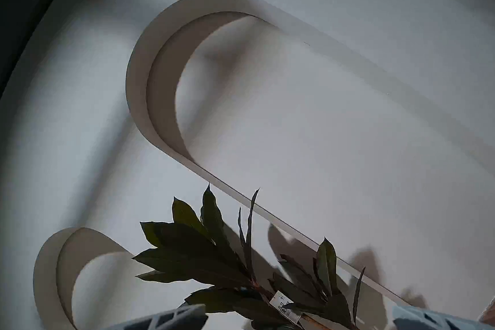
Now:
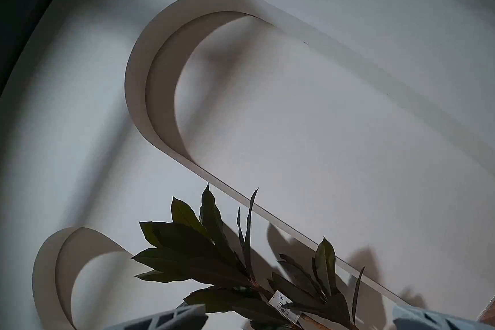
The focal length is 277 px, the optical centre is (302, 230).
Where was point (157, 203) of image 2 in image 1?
[158, 204]
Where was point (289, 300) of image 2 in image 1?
[290, 301]
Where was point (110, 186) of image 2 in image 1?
[111, 186]
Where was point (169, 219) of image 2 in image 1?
[170, 219]
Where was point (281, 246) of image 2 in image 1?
[282, 246]
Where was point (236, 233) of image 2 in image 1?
[237, 233]
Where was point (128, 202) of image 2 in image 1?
[129, 203]
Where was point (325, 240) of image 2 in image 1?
[325, 240]
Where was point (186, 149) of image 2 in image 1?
[187, 150]
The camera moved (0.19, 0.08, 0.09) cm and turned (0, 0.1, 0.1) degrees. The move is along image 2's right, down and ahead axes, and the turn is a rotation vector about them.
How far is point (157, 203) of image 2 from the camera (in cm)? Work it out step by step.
In image 1: (158, 204)
Lens distortion: small
With the camera's turn undone = (158, 204) rotated by (0, -0.1, -0.1) degrees = (157, 204)
Shift in y = 204 - 203 = 1 px, too small to triangulate
Estimated depth ≈ 120.6 cm
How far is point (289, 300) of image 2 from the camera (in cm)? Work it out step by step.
In image 1: (290, 301)
Lens distortion: small
With the camera's turn undone = (290, 301) rotated by (0, -0.1, -0.1) degrees = (290, 301)
Shift in x = 290 - 289 = 1 px, too small to triangulate
Estimated depth ≈ 104.1 cm
